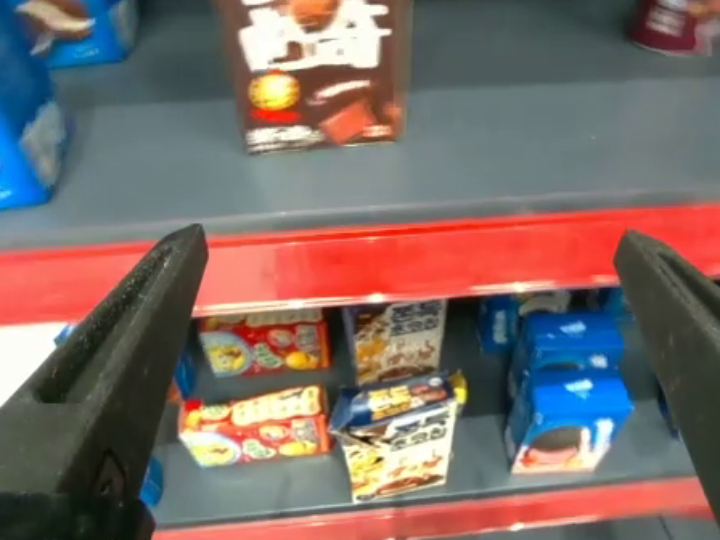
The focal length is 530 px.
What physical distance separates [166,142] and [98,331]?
24.7 cm

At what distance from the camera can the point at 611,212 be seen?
264mm

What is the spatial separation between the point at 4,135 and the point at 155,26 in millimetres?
231

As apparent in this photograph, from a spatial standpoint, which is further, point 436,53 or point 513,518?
point 513,518

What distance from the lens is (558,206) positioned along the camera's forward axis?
264 millimetres

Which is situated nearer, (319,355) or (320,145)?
(320,145)

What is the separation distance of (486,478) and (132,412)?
0.540 meters

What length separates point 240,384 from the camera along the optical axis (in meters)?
0.644

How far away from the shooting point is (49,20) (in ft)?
1.186

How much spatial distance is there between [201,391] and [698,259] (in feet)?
1.789

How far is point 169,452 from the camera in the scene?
0.583m

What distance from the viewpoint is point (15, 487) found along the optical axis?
6.6 centimetres

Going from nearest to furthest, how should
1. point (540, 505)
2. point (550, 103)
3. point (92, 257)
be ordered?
point (92, 257)
point (550, 103)
point (540, 505)

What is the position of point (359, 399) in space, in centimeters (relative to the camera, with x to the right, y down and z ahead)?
(0.0, 11.5, 46.7)

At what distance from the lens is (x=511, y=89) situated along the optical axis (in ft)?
1.137

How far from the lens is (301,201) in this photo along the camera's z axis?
0.267 meters

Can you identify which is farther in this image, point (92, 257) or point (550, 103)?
point (550, 103)

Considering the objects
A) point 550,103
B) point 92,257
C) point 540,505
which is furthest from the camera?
point 540,505

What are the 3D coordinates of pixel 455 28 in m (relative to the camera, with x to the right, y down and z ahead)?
(0.076, -0.191, 0.414)

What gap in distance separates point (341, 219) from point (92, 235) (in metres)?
0.121

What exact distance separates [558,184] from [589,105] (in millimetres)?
93

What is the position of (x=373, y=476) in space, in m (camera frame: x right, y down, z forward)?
(0.014, 0.199, 0.503)

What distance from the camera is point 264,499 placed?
0.548 meters
